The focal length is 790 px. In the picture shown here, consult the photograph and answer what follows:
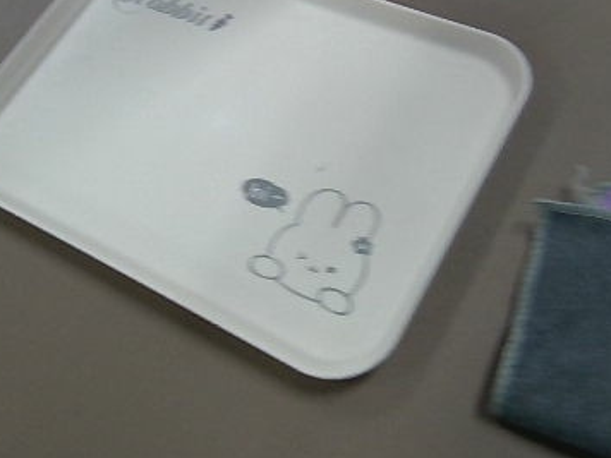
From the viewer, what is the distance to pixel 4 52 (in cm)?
52.1

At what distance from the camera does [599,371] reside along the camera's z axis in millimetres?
374

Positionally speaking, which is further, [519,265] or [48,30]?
[48,30]

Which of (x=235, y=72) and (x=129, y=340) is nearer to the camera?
(x=129, y=340)

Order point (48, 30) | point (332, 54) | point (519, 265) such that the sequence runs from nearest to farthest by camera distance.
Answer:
point (519, 265)
point (332, 54)
point (48, 30)

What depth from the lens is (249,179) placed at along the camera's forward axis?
450 millimetres

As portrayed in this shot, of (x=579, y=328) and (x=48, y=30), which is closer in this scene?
(x=579, y=328)

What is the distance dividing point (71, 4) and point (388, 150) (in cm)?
24.6

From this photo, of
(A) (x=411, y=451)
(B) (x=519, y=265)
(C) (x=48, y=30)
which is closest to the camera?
(A) (x=411, y=451)

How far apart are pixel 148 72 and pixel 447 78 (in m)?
0.184

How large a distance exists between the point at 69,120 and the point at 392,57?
20.3 centimetres

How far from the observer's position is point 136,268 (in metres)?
0.432

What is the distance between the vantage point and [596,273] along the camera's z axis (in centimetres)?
39.5

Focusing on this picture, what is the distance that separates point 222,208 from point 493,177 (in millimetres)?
147

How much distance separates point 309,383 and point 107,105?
8.56 inches

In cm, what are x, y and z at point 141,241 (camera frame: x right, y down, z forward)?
(-9.2, 0.7, 44.2)

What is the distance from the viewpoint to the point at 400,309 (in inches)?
15.80

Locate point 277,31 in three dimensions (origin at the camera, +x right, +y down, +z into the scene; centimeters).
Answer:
(-1.8, -12.4, 49.3)

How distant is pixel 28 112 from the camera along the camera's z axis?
1.614ft

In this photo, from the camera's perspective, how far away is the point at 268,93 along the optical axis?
475mm

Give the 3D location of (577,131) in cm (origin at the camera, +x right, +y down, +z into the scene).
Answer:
(14.5, -5.3, 44.0)

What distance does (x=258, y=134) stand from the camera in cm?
46.3

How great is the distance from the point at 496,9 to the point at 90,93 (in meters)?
0.256
